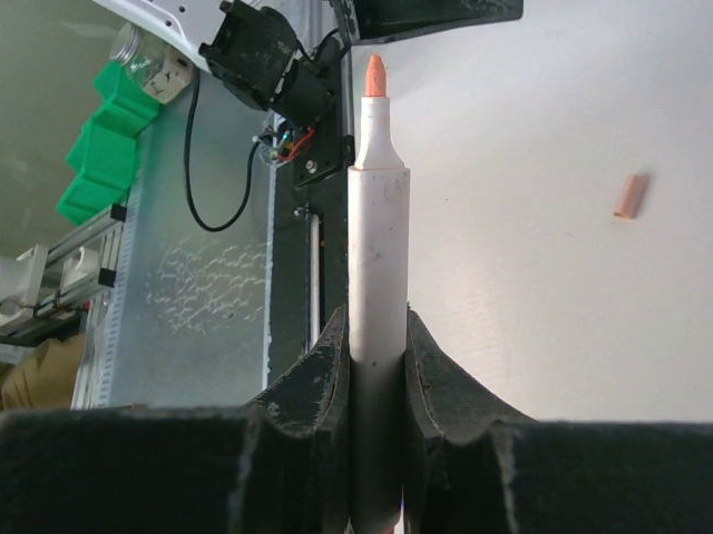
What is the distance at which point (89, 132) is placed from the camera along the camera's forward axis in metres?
0.848

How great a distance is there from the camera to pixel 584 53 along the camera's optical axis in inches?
15.15

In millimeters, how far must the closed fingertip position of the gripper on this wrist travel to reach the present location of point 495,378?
237

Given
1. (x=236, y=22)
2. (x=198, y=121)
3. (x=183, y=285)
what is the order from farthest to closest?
(x=198, y=121) → (x=183, y=285) → (x=236, y=22)

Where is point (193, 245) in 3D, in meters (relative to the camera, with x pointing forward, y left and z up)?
(0.683, 0.227, 0.030)

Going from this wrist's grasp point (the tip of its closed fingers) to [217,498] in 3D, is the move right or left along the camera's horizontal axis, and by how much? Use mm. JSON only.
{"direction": "left", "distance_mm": 16}

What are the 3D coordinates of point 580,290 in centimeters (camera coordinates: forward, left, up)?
(33.3, -16.0, -1.7)

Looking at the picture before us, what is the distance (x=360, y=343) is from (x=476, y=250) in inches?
12.31

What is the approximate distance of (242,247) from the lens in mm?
606

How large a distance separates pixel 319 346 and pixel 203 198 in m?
0.639

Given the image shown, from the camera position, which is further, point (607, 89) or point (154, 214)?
point (154, 214)

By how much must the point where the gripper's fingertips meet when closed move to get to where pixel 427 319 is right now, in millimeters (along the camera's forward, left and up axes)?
(258, -54, -28)

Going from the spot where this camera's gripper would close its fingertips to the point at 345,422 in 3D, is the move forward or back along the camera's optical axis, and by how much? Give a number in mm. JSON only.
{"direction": "back", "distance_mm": 64}

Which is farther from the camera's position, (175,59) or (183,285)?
(175,59)

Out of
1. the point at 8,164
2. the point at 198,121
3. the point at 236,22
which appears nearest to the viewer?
the point at 236,22

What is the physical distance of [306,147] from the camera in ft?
1.870

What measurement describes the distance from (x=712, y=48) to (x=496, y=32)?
188 millimetres

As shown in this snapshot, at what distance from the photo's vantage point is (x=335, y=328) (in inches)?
4.98

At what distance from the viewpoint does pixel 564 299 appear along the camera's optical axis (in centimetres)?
33.8

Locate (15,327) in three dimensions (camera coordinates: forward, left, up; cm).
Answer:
(98.0, 67.4, -12.0)

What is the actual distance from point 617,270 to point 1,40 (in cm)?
182.4

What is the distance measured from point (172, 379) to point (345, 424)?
1.945ft

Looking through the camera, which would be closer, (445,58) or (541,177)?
(541,177)

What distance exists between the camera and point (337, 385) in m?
0.090

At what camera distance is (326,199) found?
535 mm

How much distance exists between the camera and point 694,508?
3.0 cm

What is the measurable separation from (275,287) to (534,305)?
292 mm
